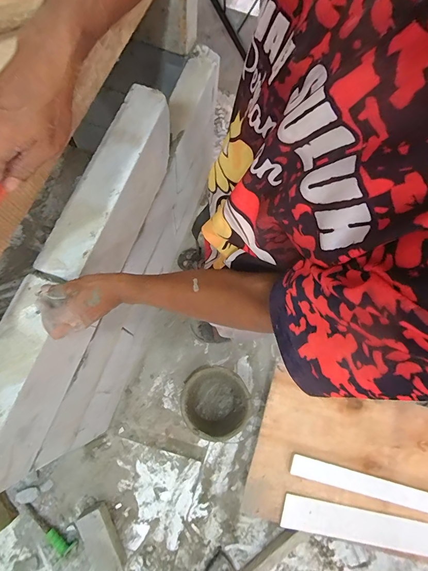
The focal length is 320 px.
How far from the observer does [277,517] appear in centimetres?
104.8

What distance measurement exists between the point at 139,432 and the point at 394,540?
0.960 m

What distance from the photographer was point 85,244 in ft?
1.690

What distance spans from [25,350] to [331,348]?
435 millimetres

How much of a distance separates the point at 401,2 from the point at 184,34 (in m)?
0.874

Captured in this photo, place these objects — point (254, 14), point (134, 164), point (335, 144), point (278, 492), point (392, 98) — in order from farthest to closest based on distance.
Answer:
1. point (254, 14)
2. point (278, 492)
3. point (134, 164)
4. point (335, 144)
5. point (392, 98)

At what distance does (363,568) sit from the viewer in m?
1.083

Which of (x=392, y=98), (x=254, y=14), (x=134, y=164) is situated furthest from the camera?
(x=254, y=14)

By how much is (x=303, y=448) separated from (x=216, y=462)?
0.315m

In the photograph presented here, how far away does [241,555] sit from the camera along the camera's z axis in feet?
3.512

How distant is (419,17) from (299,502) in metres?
1.251

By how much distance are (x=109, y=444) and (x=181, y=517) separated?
1.160 feet

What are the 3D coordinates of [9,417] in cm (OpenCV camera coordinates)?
(-28.8, 18.5, 44.6)

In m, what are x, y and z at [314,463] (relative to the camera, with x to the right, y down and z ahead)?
(0.342, 0.605, 1.077)

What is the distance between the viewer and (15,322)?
476 mm

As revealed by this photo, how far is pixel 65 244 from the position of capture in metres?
0.507

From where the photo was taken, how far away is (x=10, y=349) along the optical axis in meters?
0.466

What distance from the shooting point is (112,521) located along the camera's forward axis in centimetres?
106.7

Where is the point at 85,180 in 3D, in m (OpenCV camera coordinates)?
(-0.220, -0.179, 0.542)

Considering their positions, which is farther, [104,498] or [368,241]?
[104,498]

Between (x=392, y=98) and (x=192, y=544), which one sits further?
(x=192, y=544)

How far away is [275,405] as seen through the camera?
1096 mm

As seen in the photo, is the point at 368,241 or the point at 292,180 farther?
the point at 292,180
